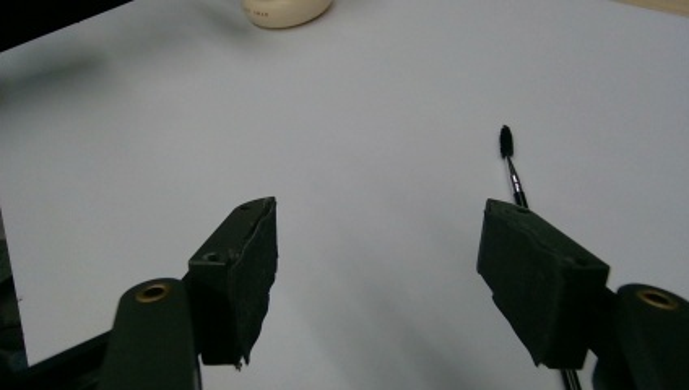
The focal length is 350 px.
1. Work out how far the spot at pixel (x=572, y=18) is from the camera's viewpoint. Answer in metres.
0.301
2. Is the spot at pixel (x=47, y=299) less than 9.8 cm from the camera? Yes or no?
no
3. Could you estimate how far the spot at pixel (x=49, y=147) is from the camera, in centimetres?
31.1
